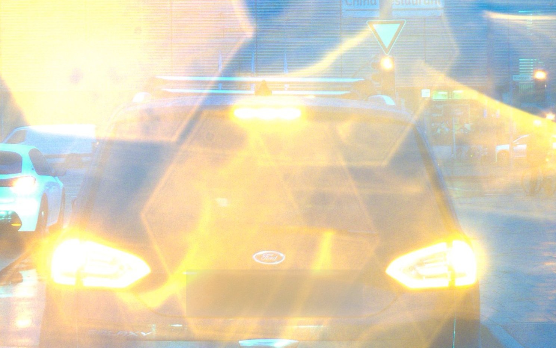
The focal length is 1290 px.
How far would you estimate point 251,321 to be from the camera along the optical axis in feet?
15.3

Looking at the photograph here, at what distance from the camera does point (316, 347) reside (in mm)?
4702

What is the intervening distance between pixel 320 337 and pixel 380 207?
52cm

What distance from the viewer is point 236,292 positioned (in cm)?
475

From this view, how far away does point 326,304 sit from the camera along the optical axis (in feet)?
15.6

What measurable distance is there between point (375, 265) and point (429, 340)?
34 centimetres

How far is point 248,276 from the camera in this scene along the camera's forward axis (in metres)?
4.73

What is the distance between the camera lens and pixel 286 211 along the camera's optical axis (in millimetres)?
4728

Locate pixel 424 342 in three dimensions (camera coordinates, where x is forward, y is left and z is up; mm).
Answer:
(4672, -530, -609)

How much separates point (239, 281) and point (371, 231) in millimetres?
515

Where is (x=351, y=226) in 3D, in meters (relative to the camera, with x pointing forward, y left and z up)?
(4.71, -0.27, -0.19)

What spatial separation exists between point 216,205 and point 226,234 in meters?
0.11

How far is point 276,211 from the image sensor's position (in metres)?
4.71

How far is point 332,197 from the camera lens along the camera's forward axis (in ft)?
15.4

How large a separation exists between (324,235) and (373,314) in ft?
1.12

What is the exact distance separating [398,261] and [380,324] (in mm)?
253

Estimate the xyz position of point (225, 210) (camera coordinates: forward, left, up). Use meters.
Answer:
(4.71, 0.19, -0.13)

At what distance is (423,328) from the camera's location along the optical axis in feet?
15.2
